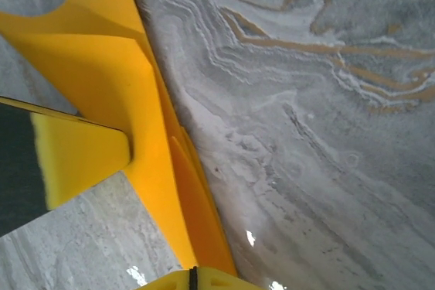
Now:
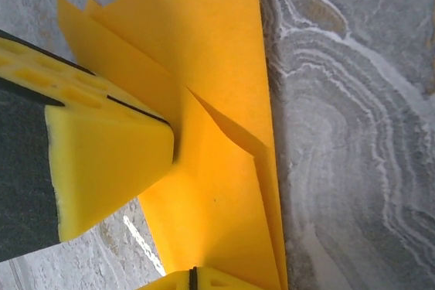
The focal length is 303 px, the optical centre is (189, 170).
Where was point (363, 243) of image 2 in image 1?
[209, 83]
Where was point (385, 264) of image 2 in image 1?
[222, 87]
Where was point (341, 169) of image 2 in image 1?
[189, 47]
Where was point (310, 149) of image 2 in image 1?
[173, 45]
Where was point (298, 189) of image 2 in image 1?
[173, 71]
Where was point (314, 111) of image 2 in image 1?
[170, 23]
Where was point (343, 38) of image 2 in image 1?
out of view
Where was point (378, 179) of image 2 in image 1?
[205, 42]
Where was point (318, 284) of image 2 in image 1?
[197, 122]
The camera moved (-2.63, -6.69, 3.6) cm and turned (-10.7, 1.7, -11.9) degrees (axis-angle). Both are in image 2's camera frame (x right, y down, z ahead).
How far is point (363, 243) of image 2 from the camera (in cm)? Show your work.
In image 1: (209, 83)
Lens distortion: small
With the camera's turn undone = (209, 83) rotated by (10.7, -1.7, 11.9) degrees = (226, 24)
Shift in y = 24 - 243 = -219 px
Pixels from centre = 24 - 170 = -146 px
Depth = (focal length · move down - pixels from centre · move ahead) / shift = (303 · (-6.69) - (-146) · 3.6) / (-219) = (-2027.07 - (-525.6)) / (-219) = -1501.47 / (-219) = 6.9 cm
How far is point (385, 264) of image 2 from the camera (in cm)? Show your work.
In image 1: (222, 87)
Lens distortion: small
With the camera's turn undone = (222, 87) rotated by (10.7, -1.7, 11.9) degrees = (239, 32)
Shift in y = 32 - 264 = -232 px
Pixels from centre = 32 - 170 = -138 px
Depth = (focal length · move down - pixels from centre · move ahead) / shift = (303 · (-6.69) - (-138) · 3.6) / (-232) = (-2027.07 - (-496.8)) / (-232) = -1530.27 / (-232) = 6.6 cm
